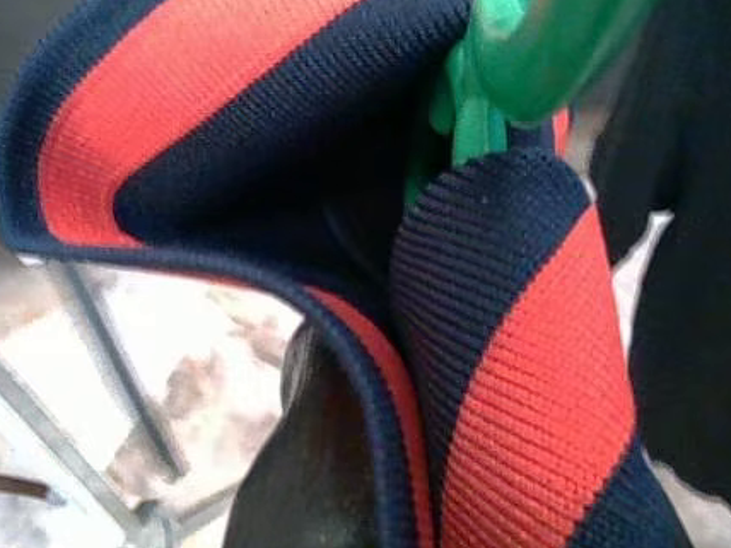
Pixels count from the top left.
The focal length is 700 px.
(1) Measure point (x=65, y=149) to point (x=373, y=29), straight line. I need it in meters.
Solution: Around 0.031 m.
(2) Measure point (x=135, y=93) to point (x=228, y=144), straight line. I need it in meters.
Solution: Around 0.010 m.
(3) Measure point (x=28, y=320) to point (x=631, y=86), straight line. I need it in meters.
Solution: Around 0.918 m.
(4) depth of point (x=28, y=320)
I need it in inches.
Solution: Around 41.7 in.
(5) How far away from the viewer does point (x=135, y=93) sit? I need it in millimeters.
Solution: Around 64 mm.
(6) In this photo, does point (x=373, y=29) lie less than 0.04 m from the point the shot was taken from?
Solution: No.
